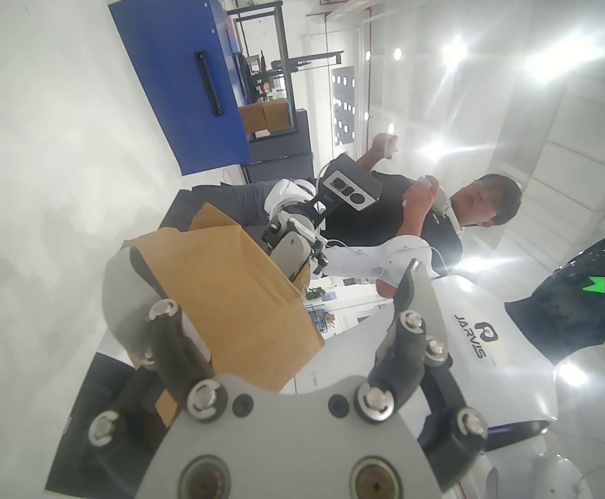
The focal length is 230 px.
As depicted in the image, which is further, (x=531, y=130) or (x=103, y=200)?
(x=531, y=130)

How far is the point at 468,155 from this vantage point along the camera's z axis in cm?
460.2

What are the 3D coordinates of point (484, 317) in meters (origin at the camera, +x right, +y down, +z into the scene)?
(0.317, 0.115, 0.362)

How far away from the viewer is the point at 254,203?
924 millimetres

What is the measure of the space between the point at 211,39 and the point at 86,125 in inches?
14.51

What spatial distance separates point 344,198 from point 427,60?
22.182ft

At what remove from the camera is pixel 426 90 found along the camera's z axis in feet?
16.559

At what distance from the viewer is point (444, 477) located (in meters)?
0.054

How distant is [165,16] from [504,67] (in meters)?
5.636

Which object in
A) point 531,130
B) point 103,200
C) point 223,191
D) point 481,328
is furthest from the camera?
point 531,130

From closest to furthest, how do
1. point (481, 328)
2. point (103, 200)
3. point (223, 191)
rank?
point (103, 200), point (481, 328), point (223, 191)

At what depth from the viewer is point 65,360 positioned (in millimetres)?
216

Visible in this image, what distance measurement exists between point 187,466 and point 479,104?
6.103 meters

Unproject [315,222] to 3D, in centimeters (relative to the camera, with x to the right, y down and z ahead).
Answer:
(3.1, -3.9, 33.7)

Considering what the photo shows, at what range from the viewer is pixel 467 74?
4.112 m

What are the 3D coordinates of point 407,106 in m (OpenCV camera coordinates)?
(2.900, -3.658, 5.637)

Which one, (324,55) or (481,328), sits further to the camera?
(324,55)

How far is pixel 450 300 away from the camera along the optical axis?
0.397 m

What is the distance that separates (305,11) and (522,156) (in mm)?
6076

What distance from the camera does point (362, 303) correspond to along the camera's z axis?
630.6cm

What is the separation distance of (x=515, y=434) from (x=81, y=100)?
2.607 ft

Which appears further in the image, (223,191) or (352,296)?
(352,296)

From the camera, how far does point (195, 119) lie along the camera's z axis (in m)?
0.555
